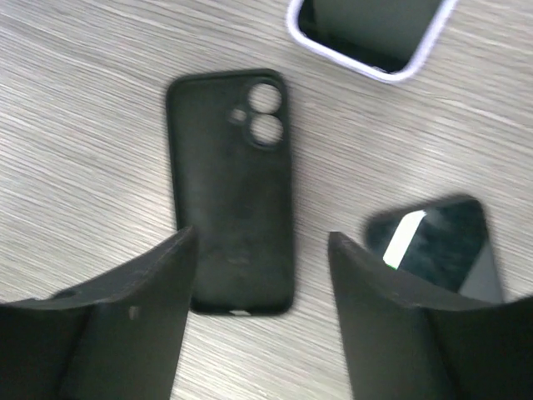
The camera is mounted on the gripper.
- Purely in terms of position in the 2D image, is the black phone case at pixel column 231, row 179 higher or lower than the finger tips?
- In the 2D image, the black phone case at pixel column 231, row 179 appears higher than the finger tips.
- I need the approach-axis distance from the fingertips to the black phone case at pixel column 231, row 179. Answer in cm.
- 5.7 cm from the fingertips.
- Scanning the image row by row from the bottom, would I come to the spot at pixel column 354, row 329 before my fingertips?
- Yes.
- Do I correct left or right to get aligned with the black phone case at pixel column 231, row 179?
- Left, no doubt.
